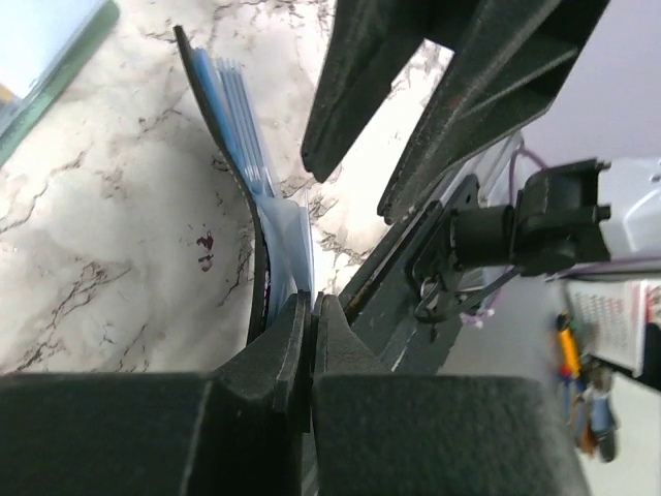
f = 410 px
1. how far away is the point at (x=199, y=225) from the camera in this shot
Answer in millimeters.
219 mm.
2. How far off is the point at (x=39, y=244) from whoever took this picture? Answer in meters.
0.164 m.
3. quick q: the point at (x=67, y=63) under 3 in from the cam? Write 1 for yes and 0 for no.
0
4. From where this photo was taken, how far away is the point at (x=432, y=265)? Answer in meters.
0.393 m.
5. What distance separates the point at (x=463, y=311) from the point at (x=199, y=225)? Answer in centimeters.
31.8 cm.
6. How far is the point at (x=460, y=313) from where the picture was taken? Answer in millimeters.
434 mm.
